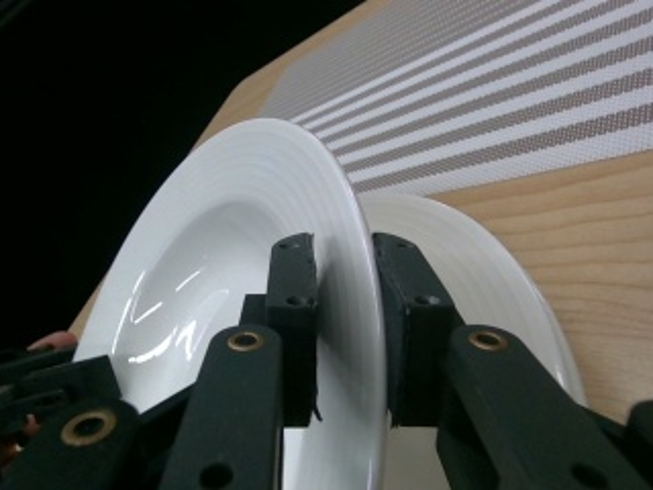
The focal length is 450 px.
Prompt: If you measured straight from the point at (456, 372) to the point at (609, 350) with a ruler, what would you get?
Response: Roughly 9.8 cm.

Prompt: How far from the point at (107, 190) is the point at (315, 123)?
Response: The distance is about 102.3 cm.

Prompt: Need depth of the point at (372, 74) from the camera.
Response: Maybe 38.7 cm.

Prompt: Relative to the camera, is the point at (315, 123) farther off than the point at (609, 350)?
Response: yes

Prompt: Based on this photo, what's the distance between the point at (547, 139) and the point at (556, 221)?
Response: 4.9 cm

Prompt: Which of the two, the point at (456, 372) or the point at (547, 139), is further from the camera?
Response: It would be the point at (547, 139).

Prompt: Less than 200 cm from the camera: is that where the point at (107, 190) is?
Response: yes

Prompt: How far is the point at (556, 221) from me, looking through this camera?
Response: That's 18.0 cm.

